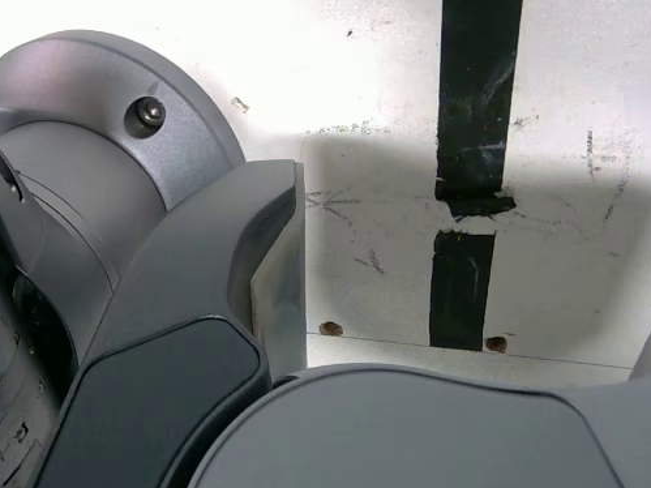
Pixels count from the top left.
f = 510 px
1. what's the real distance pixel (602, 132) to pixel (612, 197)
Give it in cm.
2.1
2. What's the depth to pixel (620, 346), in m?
0.182
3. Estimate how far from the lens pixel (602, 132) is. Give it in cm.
14.2
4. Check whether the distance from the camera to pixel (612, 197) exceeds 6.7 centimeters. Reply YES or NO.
YES
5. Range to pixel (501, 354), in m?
0.195
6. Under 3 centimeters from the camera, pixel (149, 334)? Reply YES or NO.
NO
